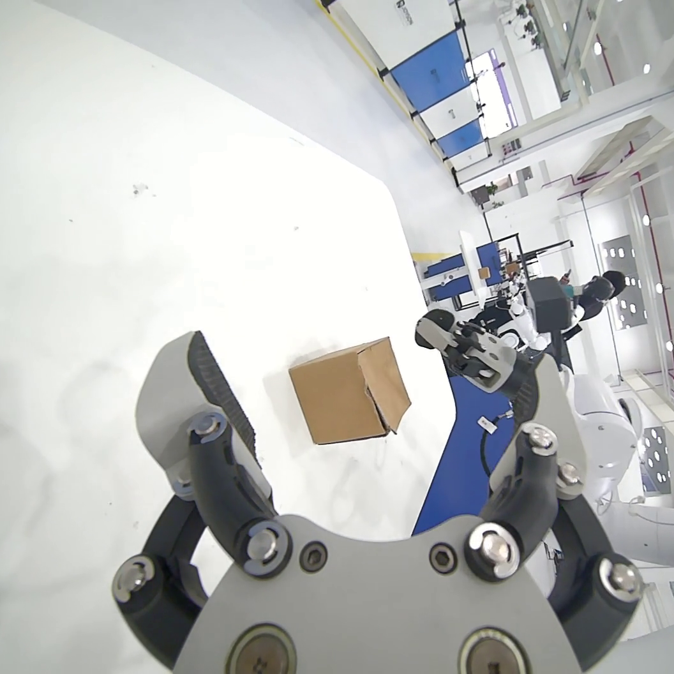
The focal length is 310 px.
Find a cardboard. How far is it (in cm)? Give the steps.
Position in the image: (352, 394)
Opposite edges: (337, 351), (366, 438)
Size in pixels = √((366 − 337)² + (438 − 351)²) = 92 px
Physical size ≈ 8.1 cm
Depth = focal length × physical size / size in pixels = 310 × 8.1 / 92 = 27.3 cm
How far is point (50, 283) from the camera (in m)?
0.155
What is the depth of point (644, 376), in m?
5.767
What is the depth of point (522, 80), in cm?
489.0
